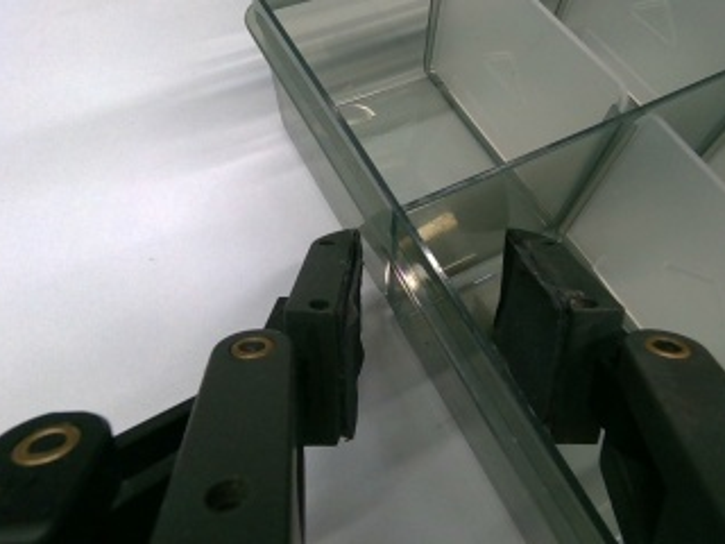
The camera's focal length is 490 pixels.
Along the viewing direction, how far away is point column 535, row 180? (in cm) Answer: 8.1 centimeters
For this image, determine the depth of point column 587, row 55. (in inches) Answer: 3.5 inches
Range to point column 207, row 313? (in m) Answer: 0.112 meters
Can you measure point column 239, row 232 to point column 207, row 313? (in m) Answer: 0.022 meters
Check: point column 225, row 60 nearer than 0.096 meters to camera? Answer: No
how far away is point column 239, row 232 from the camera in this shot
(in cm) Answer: 12.2 centimeters
